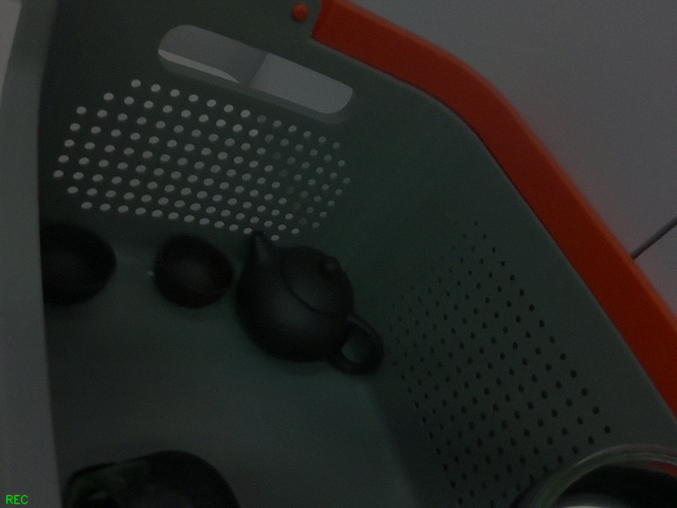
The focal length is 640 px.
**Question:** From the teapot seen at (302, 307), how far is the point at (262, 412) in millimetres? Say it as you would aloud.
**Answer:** sixty-six millimetres

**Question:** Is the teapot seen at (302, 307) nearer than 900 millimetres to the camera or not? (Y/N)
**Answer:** Y

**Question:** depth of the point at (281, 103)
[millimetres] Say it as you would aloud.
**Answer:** three hundred sixty-nine millimetres

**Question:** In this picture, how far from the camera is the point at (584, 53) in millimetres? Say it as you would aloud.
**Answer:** three hundred fifty-nine millimetres

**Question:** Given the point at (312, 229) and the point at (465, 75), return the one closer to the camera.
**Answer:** the point at (465, 75)

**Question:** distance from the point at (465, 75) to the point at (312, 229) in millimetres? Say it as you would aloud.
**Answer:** one hundred forty-six millimetres

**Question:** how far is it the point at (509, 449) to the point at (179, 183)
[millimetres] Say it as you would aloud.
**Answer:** two hundred forty-one millimetres

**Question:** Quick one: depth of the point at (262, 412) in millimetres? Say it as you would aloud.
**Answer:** three hundred seventy-four millimetres

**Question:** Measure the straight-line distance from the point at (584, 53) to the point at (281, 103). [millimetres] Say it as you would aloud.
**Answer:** one hundred seventy-two millimetres

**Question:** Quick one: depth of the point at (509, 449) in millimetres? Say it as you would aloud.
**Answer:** three hundred fifty-three millimetres

